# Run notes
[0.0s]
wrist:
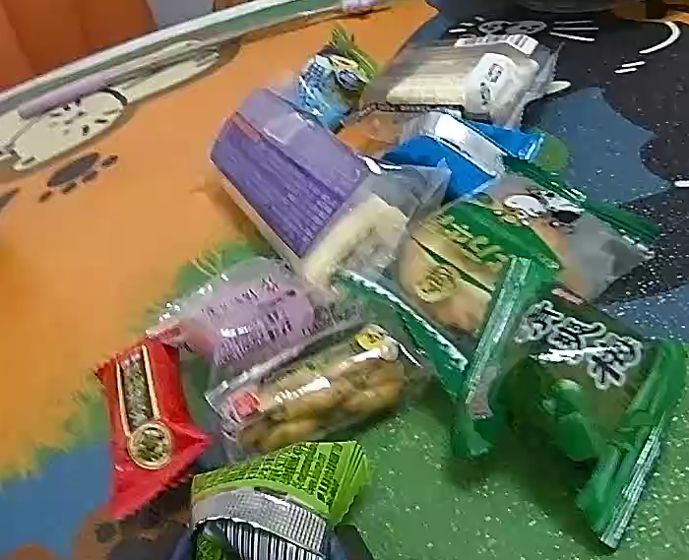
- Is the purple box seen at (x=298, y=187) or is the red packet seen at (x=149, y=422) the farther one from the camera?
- the purple box
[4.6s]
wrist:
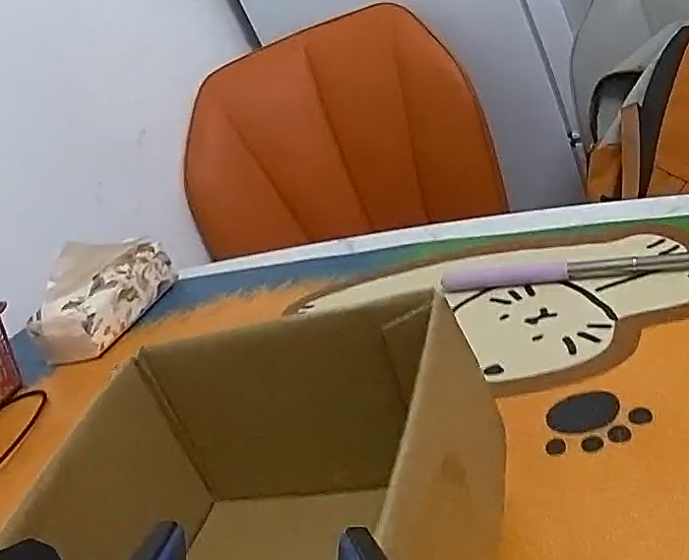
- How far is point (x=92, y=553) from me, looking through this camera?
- 271 mm
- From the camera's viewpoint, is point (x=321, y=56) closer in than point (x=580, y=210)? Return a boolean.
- false
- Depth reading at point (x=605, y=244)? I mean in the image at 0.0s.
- 195 mm
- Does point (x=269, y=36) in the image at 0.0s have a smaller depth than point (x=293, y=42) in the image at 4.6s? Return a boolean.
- true
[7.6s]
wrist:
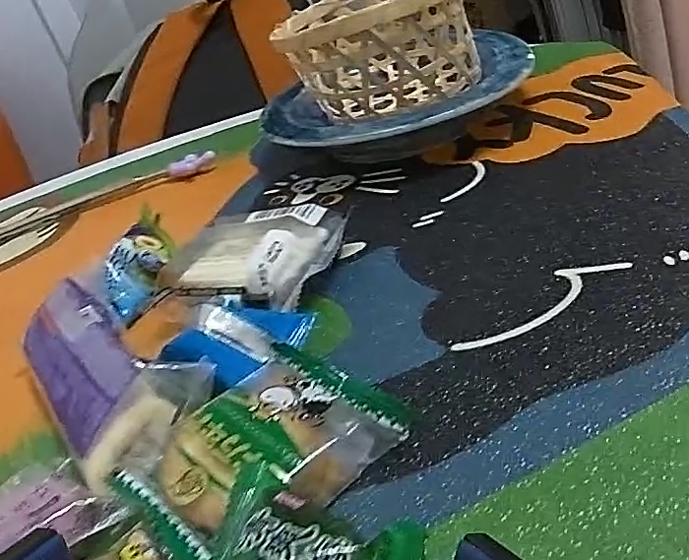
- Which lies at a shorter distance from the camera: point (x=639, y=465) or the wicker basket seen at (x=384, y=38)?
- point (x=639, y=465)
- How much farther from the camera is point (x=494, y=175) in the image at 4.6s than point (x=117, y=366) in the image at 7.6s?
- 789 mm
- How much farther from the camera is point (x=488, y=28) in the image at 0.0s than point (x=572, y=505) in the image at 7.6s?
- 193 mm
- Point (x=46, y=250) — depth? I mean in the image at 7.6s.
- 449 mm
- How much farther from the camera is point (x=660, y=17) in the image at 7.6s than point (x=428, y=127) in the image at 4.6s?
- 350 mm
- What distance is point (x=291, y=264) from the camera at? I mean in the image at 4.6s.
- 650 mm
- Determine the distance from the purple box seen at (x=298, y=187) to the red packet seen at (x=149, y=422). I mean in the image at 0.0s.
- 94 mm
